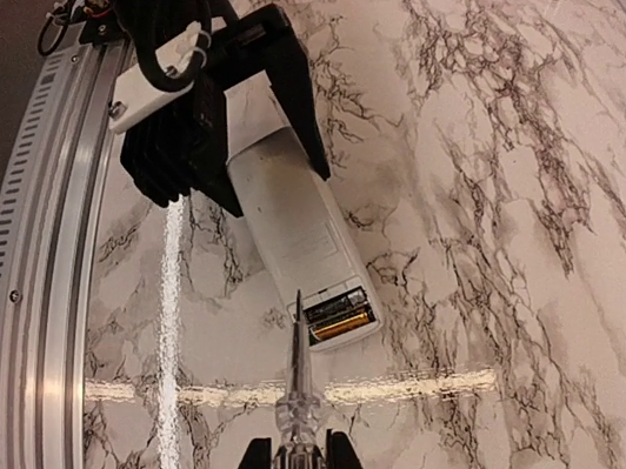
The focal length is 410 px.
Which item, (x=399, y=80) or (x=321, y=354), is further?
(x=399, y=80)

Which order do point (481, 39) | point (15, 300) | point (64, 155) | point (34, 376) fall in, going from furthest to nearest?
1. point (481, 39)
2. point (64, 155)
3. point (15, 300)
4. point (34, 376)

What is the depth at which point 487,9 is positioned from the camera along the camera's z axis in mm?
413

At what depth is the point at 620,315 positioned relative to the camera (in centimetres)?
27.4

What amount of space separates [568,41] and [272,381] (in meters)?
0.508

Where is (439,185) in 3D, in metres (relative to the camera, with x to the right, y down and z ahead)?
(0.103, -0.040, 0.317)

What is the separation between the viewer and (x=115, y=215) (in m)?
0.305

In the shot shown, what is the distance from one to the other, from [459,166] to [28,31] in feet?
1.861

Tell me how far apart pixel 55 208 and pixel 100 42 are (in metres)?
0.214

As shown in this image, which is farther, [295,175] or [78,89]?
[78,89]

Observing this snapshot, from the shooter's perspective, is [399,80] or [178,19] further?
[399,80]

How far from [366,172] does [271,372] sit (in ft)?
0.556

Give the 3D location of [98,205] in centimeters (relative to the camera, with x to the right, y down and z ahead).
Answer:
(-18.1, -2.6, 30.9)

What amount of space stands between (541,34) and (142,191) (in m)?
0.491

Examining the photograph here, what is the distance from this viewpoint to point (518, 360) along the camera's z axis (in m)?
0.263

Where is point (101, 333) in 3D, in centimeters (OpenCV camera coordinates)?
(-15.7, 7.3, 26.8)

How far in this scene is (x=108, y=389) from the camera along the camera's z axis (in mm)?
252

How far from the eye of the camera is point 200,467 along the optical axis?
0.770 ft

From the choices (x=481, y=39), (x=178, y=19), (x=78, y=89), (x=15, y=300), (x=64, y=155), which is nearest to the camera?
(x=178, y=19)

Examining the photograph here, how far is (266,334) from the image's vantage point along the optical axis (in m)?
0.271

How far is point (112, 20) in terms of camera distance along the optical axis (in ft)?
1.254

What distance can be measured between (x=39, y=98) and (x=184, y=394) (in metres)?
0.356

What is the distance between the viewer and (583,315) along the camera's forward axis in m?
0.275
